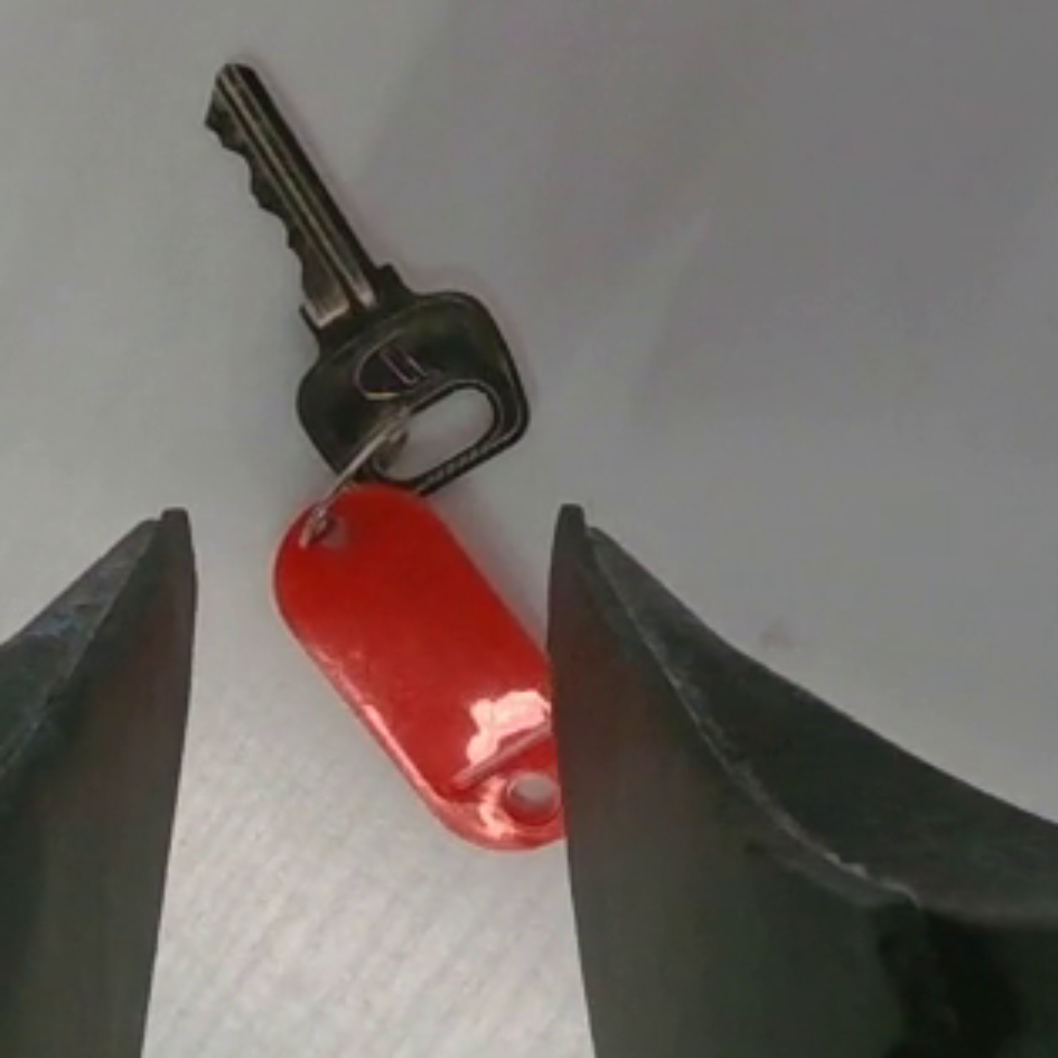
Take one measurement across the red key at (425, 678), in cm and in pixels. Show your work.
Actual size ≈ 2.2 cm
Edges: (367, 724), (513, 611)
Size in pixels = sqrt((513 - 367)^2 + (724 - 611)^2) = 185 px
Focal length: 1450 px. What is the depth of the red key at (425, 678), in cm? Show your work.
Distance = focal length * actual size / size in pixels = 1450 * 2.2 / 185 = 17.2 cm
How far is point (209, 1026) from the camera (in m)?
0.18
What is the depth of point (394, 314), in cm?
16.5
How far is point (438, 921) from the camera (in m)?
0.18
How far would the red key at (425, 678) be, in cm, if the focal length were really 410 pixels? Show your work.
Distance = focal length * actual size / size in pixels = 410 * 2.2 / 185 = 4.9 cm
